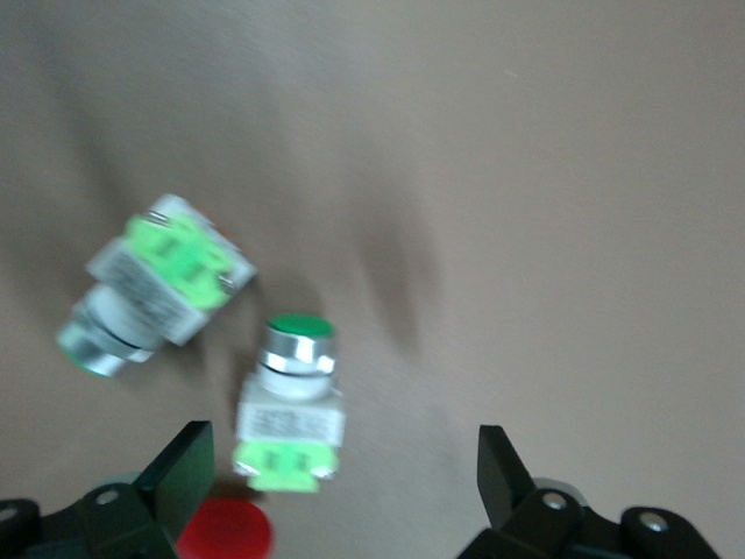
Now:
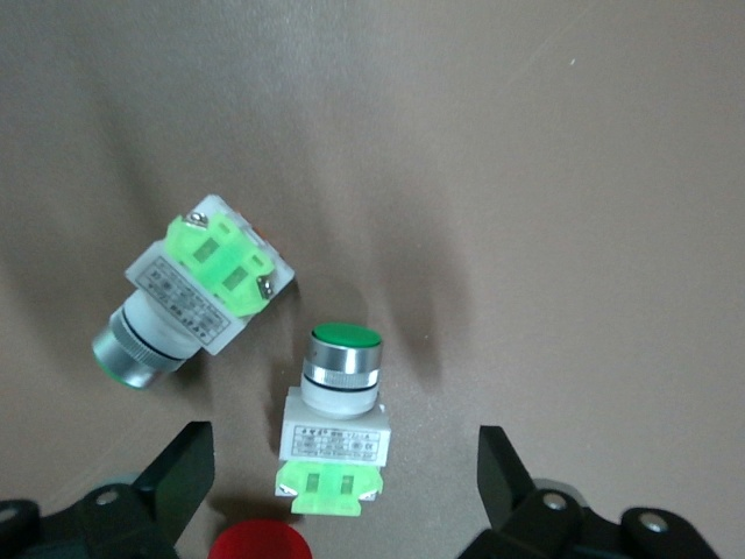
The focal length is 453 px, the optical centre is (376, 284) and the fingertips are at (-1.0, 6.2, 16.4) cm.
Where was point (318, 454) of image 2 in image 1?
[274, 434]
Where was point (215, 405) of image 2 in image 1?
[179, 390]
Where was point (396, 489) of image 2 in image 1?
[353, 467]
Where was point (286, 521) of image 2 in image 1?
[248, 498]
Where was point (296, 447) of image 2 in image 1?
[252, 428]
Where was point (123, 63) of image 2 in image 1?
[85, 68]
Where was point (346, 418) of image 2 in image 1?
[301, 402]
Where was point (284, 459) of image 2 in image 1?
[241, 439]
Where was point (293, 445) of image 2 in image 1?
[250, 426]
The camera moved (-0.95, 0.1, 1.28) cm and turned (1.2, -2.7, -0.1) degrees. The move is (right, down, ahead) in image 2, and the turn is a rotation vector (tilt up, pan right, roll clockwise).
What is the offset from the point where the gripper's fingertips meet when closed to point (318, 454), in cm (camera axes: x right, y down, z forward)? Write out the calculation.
Match in image 1: (274, 434)
Lens distortion: small
Without the rotation = (274, 434) rotated by (-1.2, 2.7, 0.1) degrees = (295, 443)
Shift in x = 295 − 318 = -23 px
Pixels from centre = 295 − 376 = -81 px
Depth = (focal length × move right − pixels from centre × move ahead) ÷ shift = (453 × (-0.95) − (-81) × 1.28) ÷ (-23) = (-430.35 − (-103.68)) ÷ (-23) = -326.67 ÷ (-23) = 14.2 cm
Right of the camera = (x − centre x) × depth ÷ focal length = (318 − 376) × 14.2 ÷ 453 = -1.8 cm
Down from the camera = (y − centre y) × depth ÷ focal length = (454 − 284) × 14.2 ÷ 453 = 5.3 cm
Offset = (right, down, depth) − fingertips = (-1.8, 5.3, 14.2) − (-1.0, 6.2, 16.4) = (-0.8, -0.9, -2.2) cm
Between the fingers? maybe
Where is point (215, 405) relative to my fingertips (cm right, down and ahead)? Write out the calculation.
Match in image 1: (179, 390)
Lens distortion: small, but the point shifts too little to triangulate reliably
Estimated depth ≈ 16.8 cm
Right of the camera = (x − centre x) × depth ÷ focal length = (215 − 376) × 16.8 ÷ 453 = -6.0 cm
Down from the camera = (y − centre y) × depth ÷ focal length = (405 − 284) × 16.8 ÷ 453 = 4.5 cm
Offset = (right, down, depth) − fingertips = (-6.0, 4.5, 16.8) − (-1.0, 6.2, 16.4) = (-5.0, -1.7, 0.4) cm
Between the fingers? maybe
